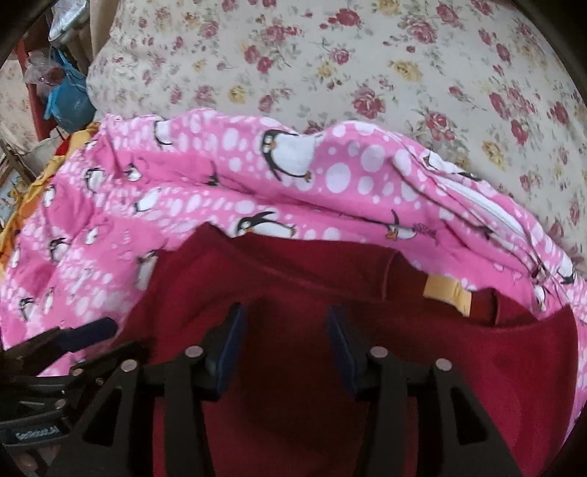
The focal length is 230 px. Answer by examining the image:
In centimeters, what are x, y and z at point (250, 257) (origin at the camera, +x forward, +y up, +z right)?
(14.1, -0.4, -2.1)

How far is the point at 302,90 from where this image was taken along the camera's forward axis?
16.9cm

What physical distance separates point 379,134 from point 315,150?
0.048 meters

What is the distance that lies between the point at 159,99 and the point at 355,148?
306 millimetres

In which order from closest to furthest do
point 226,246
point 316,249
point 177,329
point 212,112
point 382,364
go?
point 382,364 < point 177,329 < point 226,246 < point 316,249 < point 212,112

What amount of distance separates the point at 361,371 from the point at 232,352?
52mm

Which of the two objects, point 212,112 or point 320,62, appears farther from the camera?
point 212,112

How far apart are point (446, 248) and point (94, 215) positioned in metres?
0.476

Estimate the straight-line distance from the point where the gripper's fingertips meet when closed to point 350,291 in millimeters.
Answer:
43

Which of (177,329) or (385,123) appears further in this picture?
(385,123)

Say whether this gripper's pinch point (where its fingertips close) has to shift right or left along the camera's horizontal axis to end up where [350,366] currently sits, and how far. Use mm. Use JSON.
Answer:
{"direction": "right", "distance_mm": 23}

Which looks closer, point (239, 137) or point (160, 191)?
point (239, 137)

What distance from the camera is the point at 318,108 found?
16.9 cm

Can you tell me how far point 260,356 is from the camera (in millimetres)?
110

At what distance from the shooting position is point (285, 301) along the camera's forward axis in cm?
12.5

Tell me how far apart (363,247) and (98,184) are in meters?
0.407

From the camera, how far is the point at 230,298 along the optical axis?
0.125m

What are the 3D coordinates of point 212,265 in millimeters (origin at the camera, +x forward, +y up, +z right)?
(135, -9, -44)

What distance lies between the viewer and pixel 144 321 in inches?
4.80

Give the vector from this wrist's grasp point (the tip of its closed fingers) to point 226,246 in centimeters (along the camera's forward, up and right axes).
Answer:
(1.3, 3.9, -3.8)

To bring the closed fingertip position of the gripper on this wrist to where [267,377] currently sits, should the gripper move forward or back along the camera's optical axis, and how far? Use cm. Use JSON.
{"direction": "back", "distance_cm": 2.6}

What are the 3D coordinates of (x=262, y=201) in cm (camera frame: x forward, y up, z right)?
(20.3, 4.5, -2.0)

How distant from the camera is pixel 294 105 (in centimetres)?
17.7

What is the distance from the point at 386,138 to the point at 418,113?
0.157 feet

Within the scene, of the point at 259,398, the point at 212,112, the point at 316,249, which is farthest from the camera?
the point at 212,112

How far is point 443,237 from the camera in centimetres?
15.4

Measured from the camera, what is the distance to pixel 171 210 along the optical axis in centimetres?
23.9
